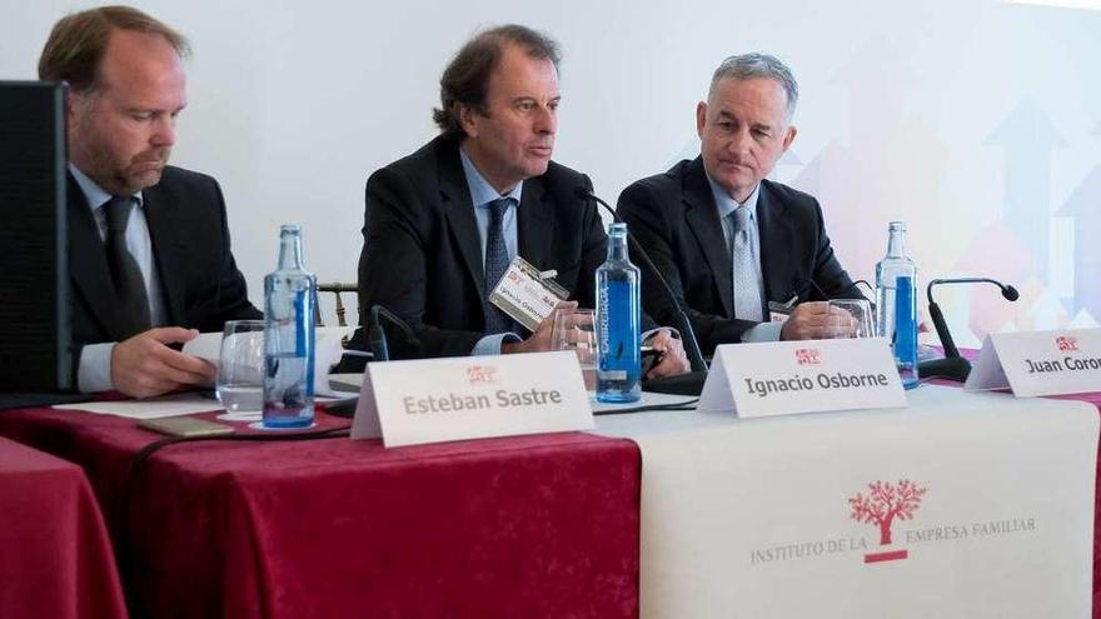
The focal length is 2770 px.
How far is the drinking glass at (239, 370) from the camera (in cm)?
329.7
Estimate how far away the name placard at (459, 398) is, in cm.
307.2
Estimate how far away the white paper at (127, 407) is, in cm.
340.6
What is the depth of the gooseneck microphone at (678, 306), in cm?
367.6
